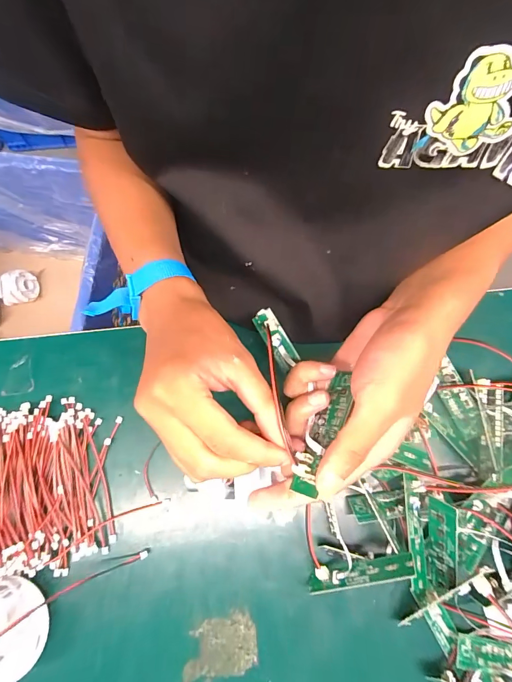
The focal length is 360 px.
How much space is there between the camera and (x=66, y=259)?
0.825 meters

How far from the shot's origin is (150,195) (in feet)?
1.018

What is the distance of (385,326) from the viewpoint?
211mm

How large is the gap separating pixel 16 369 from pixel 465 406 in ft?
1.312

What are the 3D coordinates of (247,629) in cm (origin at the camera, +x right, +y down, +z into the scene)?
(-0.6, 22.2, 27.4)

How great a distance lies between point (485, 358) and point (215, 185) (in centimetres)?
29.0

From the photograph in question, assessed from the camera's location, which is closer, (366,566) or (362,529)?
(366,566)

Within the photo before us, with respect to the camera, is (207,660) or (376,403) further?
(207,660)

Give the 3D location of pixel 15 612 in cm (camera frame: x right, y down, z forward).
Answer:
(-16.6, 18.8, 24.6)

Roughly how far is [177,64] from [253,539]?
0.332m

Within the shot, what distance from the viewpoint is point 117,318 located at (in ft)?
1.639

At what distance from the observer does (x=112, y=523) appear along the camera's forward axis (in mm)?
290

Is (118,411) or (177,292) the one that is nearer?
(177,292)

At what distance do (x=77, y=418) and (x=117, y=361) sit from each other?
0.058 metres

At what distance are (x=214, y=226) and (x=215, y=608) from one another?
0.311 metres

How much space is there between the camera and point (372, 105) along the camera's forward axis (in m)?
0.189

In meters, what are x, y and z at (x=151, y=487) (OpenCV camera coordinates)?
(-0.088, 0.123, 0.299)

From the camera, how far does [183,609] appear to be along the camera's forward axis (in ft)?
0.906

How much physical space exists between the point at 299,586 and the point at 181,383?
209 millimetres

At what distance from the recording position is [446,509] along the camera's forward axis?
0.836 feet

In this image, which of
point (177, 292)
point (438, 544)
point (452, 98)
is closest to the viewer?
point (452, 98)

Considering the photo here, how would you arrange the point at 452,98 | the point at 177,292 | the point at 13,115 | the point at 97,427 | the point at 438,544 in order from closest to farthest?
the point at 452,98 → the point at 177,292 → the point at 438,544 → the point at 97,427 → the point at 13,115

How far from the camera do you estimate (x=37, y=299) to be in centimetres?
82.0
